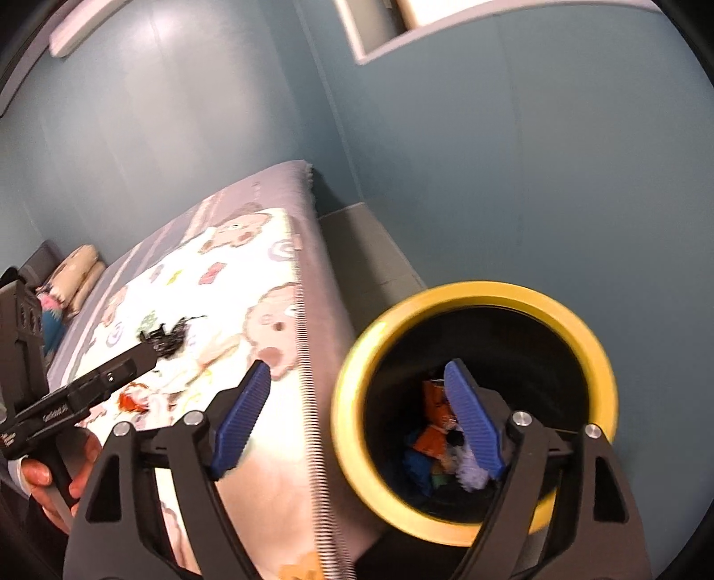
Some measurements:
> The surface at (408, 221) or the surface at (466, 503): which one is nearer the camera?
It's the surface at (466, 503).
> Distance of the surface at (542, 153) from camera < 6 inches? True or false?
False.
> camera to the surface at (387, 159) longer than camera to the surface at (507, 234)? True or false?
True.
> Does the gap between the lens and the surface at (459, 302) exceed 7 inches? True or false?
True.
